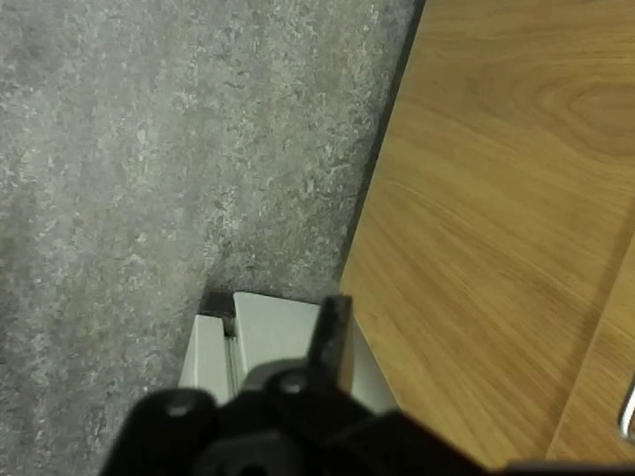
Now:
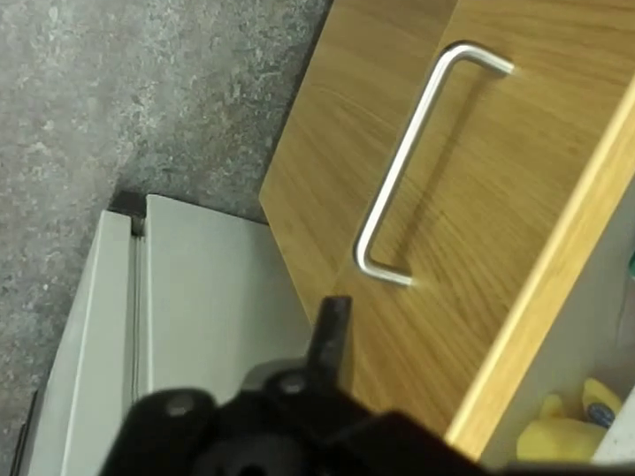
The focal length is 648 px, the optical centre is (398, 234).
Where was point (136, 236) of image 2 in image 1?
[229, 336]
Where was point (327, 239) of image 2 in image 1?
[415, 334]
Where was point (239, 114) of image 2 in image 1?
[314, 207]
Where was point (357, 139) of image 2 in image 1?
[437, 236]
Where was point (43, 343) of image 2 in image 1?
hidden
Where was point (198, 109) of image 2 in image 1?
[276, 208]
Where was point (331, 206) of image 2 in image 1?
[417, 302]
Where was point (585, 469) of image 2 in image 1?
on the gripper
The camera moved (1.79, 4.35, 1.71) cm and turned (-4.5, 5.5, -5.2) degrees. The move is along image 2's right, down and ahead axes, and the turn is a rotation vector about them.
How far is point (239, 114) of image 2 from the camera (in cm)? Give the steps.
Match in image 1: (314, 207)
Lens distortion: small
Without the rotation = (314, 207) rotated by (4.5, -5.5, 5.2) degrees = (254, 144)
Disparity in y = 144 - 114 = 30 px
Pixels from centre = 144 - 234 = -90 px
Depth = (focal length * move down - pixels from centre * move ahead) / disparity = (648 * 4.35 - (-90) * 1.71) / 30 = (2818.8 - (-153.9)) / 30 = 2972.7 / 30 = 99.1 cm
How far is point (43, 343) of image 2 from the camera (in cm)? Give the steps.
Match in image 1: hidden, so can't triangulate
Depth ~ 103.0 cm
